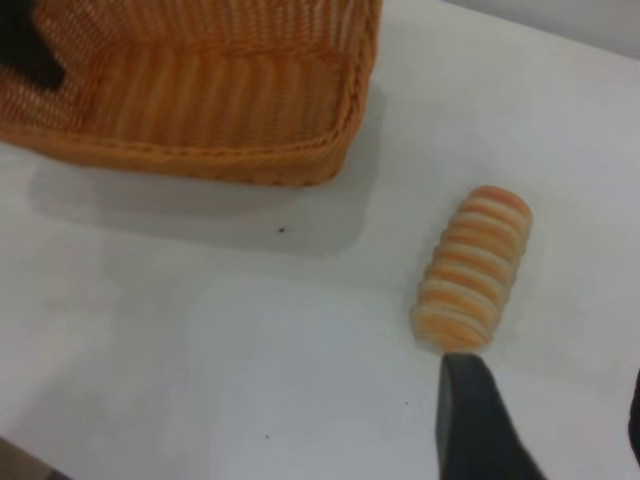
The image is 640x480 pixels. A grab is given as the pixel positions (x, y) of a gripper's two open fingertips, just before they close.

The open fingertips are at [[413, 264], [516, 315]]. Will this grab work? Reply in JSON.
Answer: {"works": true}

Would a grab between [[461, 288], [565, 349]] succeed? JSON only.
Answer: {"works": false, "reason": "finger_hits_object"}

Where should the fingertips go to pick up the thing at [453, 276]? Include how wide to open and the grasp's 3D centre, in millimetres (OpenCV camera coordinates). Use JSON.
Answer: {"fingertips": [[420, 252], [524, 292]], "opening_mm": 87, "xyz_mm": [127, 22, 494]}

